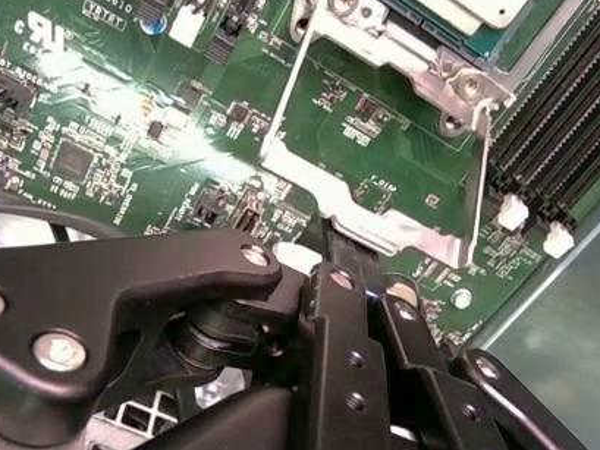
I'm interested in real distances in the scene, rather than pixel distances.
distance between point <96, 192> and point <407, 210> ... 106 mm.
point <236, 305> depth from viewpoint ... 116 mm.
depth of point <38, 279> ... 80 mm.
